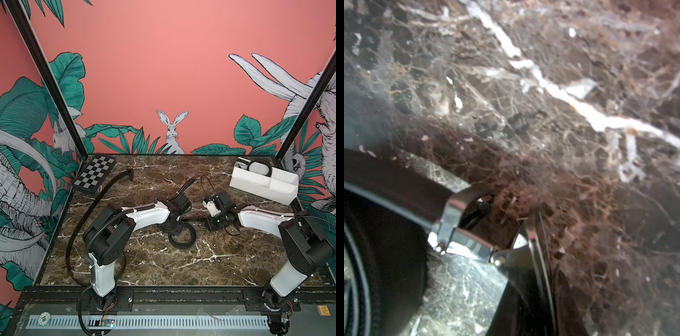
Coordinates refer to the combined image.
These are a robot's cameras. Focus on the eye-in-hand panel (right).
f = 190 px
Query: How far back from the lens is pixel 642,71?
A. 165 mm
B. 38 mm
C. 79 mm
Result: C
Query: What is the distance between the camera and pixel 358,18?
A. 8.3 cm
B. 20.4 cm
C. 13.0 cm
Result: C
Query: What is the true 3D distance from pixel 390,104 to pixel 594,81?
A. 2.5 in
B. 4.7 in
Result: B
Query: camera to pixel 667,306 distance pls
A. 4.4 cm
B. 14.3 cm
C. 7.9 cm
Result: C
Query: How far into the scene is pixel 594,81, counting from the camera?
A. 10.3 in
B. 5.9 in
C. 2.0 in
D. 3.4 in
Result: D
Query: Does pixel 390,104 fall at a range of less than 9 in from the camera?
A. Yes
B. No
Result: A
